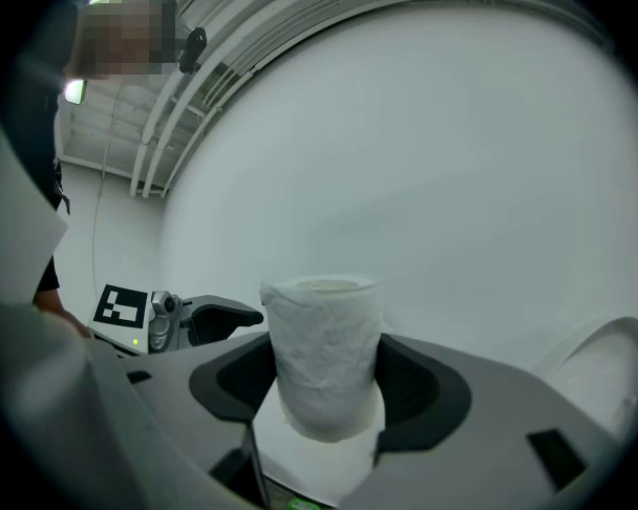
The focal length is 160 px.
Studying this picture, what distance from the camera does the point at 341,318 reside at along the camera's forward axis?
3.17 inches

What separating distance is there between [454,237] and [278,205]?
16.23 inches

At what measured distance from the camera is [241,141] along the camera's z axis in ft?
1.999

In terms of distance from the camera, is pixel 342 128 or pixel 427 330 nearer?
pixel 427 330

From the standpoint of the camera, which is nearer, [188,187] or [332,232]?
[332,232]

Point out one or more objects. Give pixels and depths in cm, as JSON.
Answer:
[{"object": "new roll", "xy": [327, 349], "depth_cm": 8.2}]

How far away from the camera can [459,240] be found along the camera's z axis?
0.209m

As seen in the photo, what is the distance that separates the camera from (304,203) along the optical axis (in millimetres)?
375

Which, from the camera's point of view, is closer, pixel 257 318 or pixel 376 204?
pixel 257 318

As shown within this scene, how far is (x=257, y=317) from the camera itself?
0.213 meters

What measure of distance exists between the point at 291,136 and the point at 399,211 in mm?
416

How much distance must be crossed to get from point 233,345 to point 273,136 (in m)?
0.638

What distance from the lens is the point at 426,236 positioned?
0.780ft

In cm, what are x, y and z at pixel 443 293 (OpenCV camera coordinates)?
(20.6, 6.4, 21.7)

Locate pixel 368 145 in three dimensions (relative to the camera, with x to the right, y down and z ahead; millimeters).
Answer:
(110, -247, 304)

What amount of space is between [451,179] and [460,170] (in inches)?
1.12

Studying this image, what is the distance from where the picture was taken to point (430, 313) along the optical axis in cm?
22.4

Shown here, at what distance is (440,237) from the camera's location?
8.88 inches
